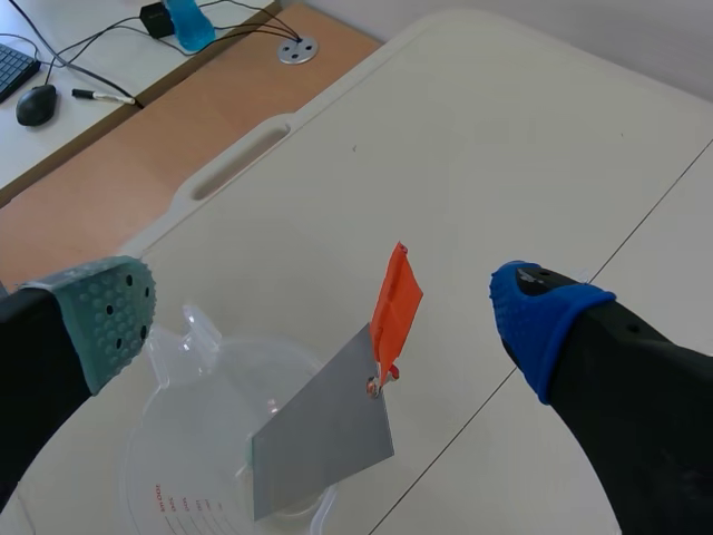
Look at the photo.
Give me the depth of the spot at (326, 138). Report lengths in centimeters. Close to 36.6 cm.
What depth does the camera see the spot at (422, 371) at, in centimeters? Depth: 26.5 cm.
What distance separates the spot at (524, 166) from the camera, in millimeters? Estimated at 326 mm.
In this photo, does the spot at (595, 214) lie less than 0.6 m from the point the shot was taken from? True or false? true
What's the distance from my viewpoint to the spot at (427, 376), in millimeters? 264 mm.
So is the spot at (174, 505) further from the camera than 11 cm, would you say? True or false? true
